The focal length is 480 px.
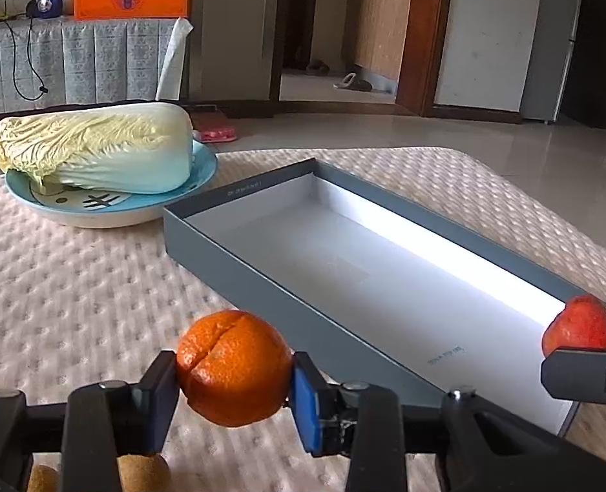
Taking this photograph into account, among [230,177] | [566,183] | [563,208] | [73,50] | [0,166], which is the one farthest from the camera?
[566,183]

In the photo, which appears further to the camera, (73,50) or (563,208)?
(563,208)

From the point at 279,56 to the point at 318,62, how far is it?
4.522 feet

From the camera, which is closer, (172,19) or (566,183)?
(172,19)

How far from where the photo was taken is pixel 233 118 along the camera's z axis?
7.136 feet

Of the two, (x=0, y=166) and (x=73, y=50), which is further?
(x=73, y=50)

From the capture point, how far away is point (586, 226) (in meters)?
1.829

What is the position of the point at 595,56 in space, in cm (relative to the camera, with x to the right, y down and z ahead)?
(248.4, -153.7, 324.2)

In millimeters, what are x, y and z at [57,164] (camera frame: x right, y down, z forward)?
(-213, -73, 380)

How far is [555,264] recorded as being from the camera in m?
0.435

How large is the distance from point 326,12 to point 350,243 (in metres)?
3.359

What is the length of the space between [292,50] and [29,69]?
2287 millimetres

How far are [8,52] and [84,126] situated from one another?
133.9 cm

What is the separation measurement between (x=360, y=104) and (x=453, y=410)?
2.686 m

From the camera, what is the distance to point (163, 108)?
0.410 meters

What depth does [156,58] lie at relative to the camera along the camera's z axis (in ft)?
5.082

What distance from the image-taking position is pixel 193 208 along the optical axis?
1.201 ft

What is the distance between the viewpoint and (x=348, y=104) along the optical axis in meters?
2.591

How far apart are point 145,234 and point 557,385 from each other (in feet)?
1.069

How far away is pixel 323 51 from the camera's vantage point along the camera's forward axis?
11.276ft

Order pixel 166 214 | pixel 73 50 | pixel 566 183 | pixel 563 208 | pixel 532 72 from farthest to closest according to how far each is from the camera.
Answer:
1. pixel 532 72
2. pixel 566 183
3. pixel 563 208
4. pixel 73 50
5. pixel 166 214

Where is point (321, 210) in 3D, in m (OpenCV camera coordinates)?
(0.017, -0.032, 0.446)

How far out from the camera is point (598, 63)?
10.744ft
